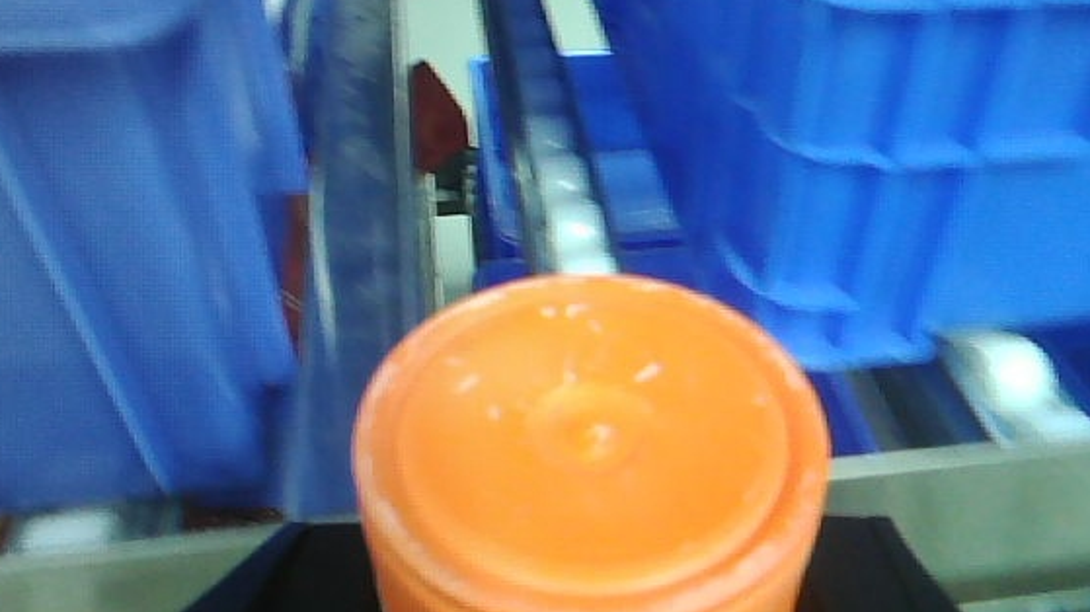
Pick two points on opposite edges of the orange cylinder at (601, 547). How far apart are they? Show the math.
Physical size ≈ 3.8 cm
Endpoints: (369, 547), (810, 547)
Size in pixels = 810 - 369 = 441 px
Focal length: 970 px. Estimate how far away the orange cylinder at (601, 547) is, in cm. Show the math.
Depth = focal length * physical size / size in pixels = 970 * 3.8 / 441 = 8.4 cm
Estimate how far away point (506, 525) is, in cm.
8.2
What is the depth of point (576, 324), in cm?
9.8
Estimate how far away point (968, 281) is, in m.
0.34
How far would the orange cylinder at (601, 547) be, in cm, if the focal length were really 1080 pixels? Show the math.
Depth = focal length * physical size / size in pixels = 1080 * 3.8 / 441 = 9.3 cm
